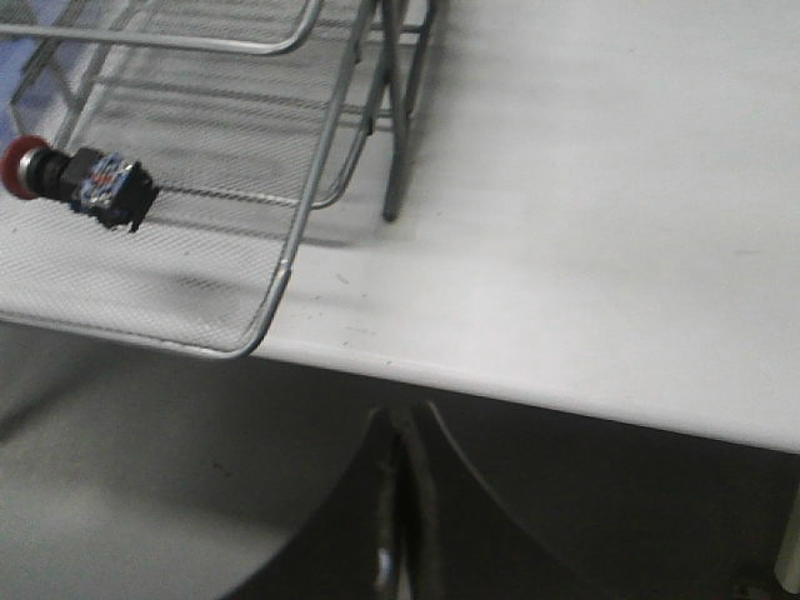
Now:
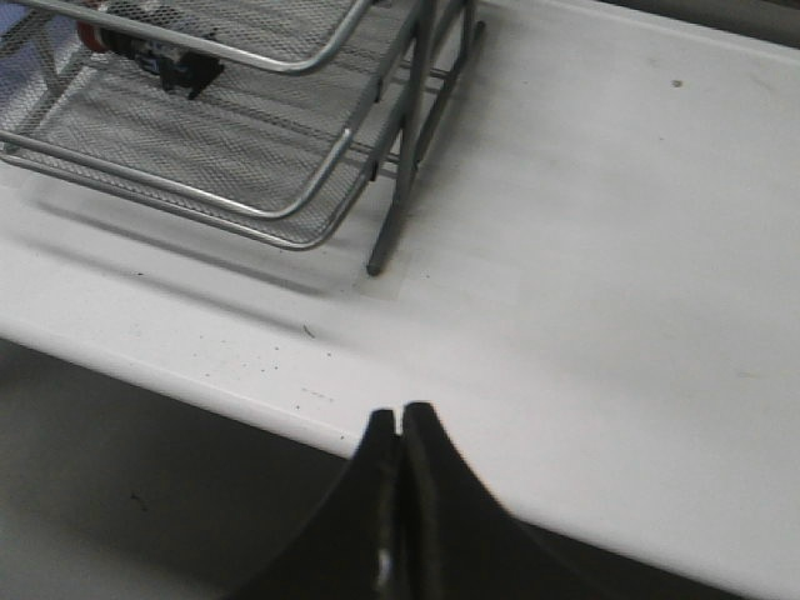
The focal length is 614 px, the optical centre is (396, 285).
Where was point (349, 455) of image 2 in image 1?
[397, 375]
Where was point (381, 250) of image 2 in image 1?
[393, 198]
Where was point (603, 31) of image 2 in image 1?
out of view
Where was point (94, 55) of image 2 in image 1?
[102, 70]
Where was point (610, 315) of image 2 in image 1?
[606, 218]
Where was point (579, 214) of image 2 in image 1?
[565, 133]
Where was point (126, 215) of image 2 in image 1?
[163, 208]
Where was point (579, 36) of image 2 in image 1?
out of view
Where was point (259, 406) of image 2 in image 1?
[312, 348]
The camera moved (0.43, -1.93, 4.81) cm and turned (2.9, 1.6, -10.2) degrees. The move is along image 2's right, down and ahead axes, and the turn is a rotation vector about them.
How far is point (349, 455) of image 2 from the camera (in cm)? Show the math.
Match in image 1: (397, 375)
Lens distortion: small
Corrected for the turn = (397, 375) rotated by (-2.9, -1.6, 10.2) degrees = (361, 404)
Disparity in y = 404 − 455 = -51 px
Pixels from centre = 404 − 285 = 119 px
Depth = (focal length × move down − pixels from centre × move ahead) ÷ disparity = (614 × (-1.93) − 119 × 4.81) ÷ (-51) = (-1185.02 − 572.39) ÷ (-51) = -1757.41 ÷ (-51) = 34.5 cm
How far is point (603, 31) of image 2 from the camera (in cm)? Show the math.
Match in image 1: out of view, so can't triangulate
Depth ≈ 55.9 cm
